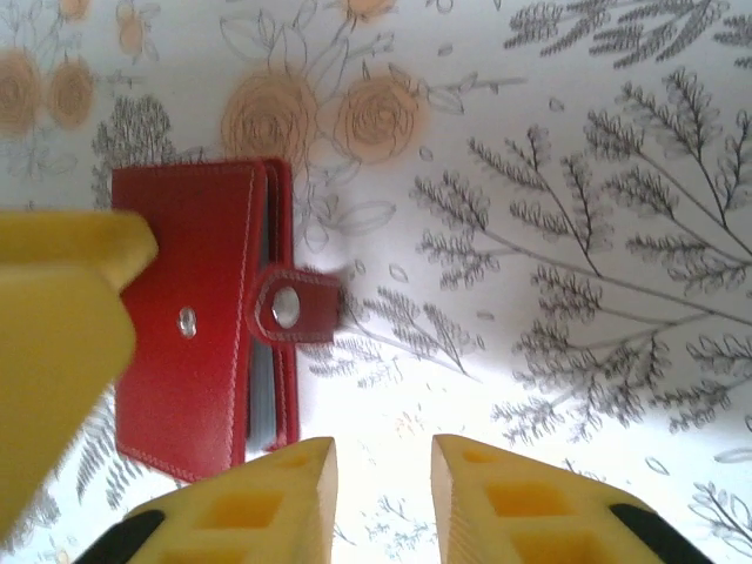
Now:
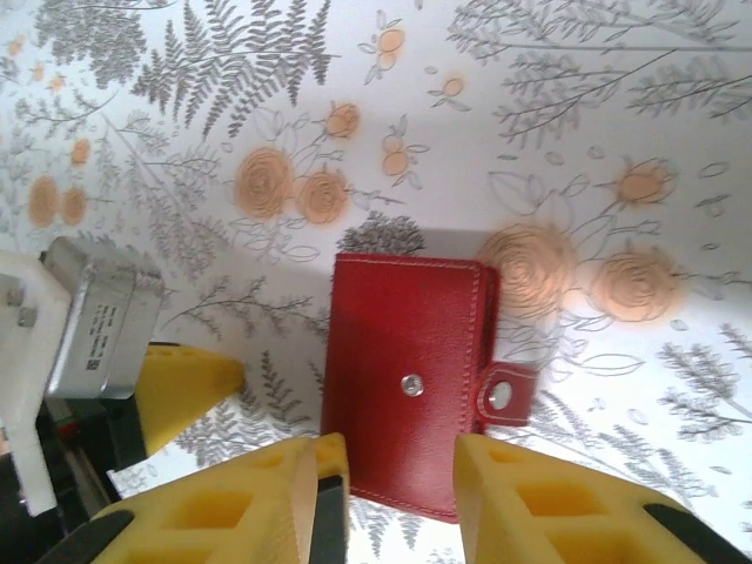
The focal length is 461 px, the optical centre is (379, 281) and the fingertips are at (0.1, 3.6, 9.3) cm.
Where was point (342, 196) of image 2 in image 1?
[88, 88]
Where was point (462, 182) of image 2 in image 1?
[196, 40]
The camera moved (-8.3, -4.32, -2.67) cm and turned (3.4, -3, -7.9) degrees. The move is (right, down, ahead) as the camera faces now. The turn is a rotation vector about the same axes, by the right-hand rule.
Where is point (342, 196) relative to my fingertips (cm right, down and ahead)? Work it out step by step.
Same point in image 1: (88, 88)
Lens distortion: small
With the camera's turn undone = (88, 88) rotated by (-3.4, 3, 7.9) degrees = (153, 90)
Disparity in x = 153 − 342 = -189 px
Pixels from centre = 153 − 379 = -226 px
Depth = (focal length × move right − pixels from centre × move ahead) ÷ disparity = (461 × (-8.3) − (-226) × (-2.67)) ÷ (-189) = (-3826.3 − 603.42) ÷ (-189) = -4429.72 ÷ (-189) = 23.4 cm
Right of the camera = (x − centre x) × depth ÷ focal length = (342 − 379) × 23.4 ÷ 461 = -1.9 cm
Down from the camera = (y − centre y) × depth ÷ focal length = (196 − 281) × 23.4 ÷ 461 = -4.3 cm
From the fingertips = (right, down, depth) − fingertips = (-1.9, -4.3, 23.4) − (0.1, 3.6, 9.3) = (-2.0, -7.9, 14.1) cm
If I closed now, would that point be between the fingertips? no
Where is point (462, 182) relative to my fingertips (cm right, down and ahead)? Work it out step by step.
Same point in image 1: (196, 40)
Lens distortion: small
With the camera's turn undone = (196, 40) rotated by (-3.4, 3, 7.9) degrees = (259, 58)
Disparity in x = 259 − 462 = -203 px
Pixels from centre = 259 − 379 = -120 px
Depth = (focal length × move right − pixels from centre × move ahead) ÷ disparity = (461 × (-8.3) − (-120) × (-2.67)) ÷ (-203) = (-3826.3 − 320.4) ÷ (-203) = -4146.7 ÷ (-203) = 20.4 cm
Right of the camera = (x − centre x) × depth ÷ focal length = (462 − 379) × 20.4 ÷ 461 = 3.7 cm
Down from the camera = (y − centre y) × depth ÷ focal length = (182 − 281) × 20.4 ÷ 461 = -4.4 cm
From the fingertips = (right, down, depth) − fingertips = (3.7, -4.4, 20.4) − (0.1, 3.6, 9.3) = (3.6, -8.0, 11.1) cm
If I closed now, would that point be between the fingertips? no
